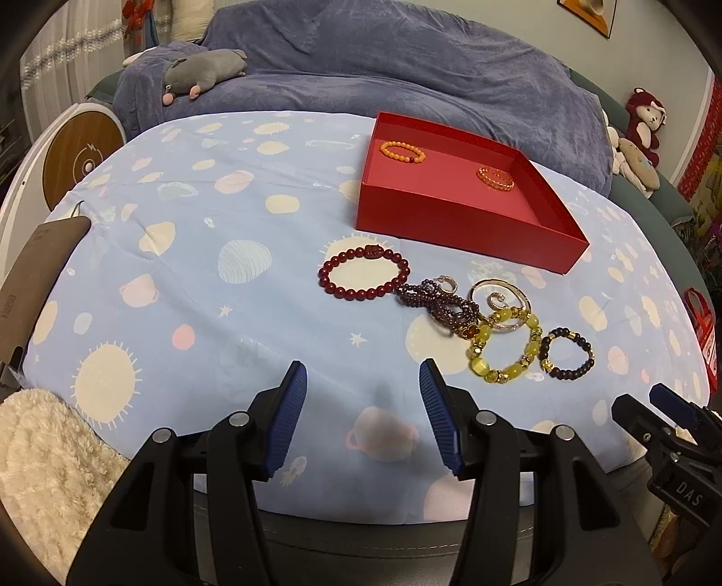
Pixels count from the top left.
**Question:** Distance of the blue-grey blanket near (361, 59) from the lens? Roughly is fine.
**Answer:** 93 cm

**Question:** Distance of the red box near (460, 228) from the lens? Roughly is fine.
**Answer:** 23 cm

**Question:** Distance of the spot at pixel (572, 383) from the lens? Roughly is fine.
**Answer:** 17 cm

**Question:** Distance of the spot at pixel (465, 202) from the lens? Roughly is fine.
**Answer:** 30 cm

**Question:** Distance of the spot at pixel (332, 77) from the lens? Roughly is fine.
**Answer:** 91 cm

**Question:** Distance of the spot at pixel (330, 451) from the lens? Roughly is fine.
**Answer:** 13 cm

